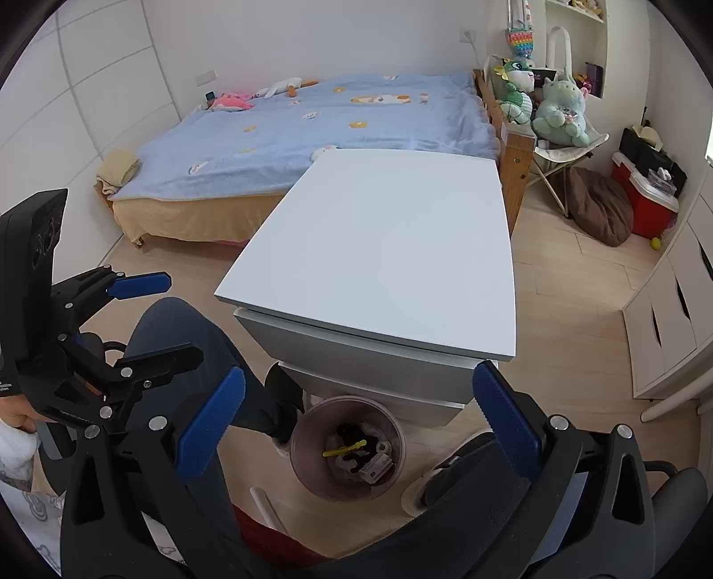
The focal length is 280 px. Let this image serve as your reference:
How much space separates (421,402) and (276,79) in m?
1.971

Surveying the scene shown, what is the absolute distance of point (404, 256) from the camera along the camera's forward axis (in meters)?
0.308

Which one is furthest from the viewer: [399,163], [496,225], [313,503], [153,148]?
[153,148]

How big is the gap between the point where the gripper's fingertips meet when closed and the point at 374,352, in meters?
0.170

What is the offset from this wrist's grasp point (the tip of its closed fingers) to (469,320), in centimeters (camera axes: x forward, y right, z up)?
(11.7, 10.7, 0.6)

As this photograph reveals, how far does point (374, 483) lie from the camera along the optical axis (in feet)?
1.576

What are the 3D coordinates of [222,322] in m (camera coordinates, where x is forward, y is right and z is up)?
(0.903, -0.485, -0.121)

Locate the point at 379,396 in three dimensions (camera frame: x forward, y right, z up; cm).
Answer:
(45.3, 4.1, -18.8)

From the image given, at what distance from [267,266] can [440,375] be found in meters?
0.249

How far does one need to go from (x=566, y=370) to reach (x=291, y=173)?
0.951m

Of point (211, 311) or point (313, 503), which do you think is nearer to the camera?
point (313, 503)

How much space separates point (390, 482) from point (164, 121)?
272.7cm

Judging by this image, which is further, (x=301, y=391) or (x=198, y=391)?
(x=301, y=391)

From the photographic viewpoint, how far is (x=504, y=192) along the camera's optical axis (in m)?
0.490

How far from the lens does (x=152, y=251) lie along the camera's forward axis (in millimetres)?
1266

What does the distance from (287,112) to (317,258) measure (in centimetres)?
114.6

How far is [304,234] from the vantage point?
0.360m

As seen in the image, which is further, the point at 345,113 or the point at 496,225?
the point at 345,113

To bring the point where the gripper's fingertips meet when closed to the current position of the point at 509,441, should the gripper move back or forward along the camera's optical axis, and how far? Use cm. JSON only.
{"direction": "back", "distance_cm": 5.7}

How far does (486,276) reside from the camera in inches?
10.79

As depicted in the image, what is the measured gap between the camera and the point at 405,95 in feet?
3.397

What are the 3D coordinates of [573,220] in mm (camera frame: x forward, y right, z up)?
(962, 1023, 322)

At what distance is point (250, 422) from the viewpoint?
0.415 metres

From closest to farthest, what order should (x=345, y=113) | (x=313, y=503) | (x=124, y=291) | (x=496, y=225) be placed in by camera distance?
1. (x=124, y=291)
2. (x=496, y=225)
3. (x=313, y=503)
4. (x=345, y=113)

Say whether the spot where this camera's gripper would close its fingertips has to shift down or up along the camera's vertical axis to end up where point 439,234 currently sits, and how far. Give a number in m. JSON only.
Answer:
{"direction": "up", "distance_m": 0.103}

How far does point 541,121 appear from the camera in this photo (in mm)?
782

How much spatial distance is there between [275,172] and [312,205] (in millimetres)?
347
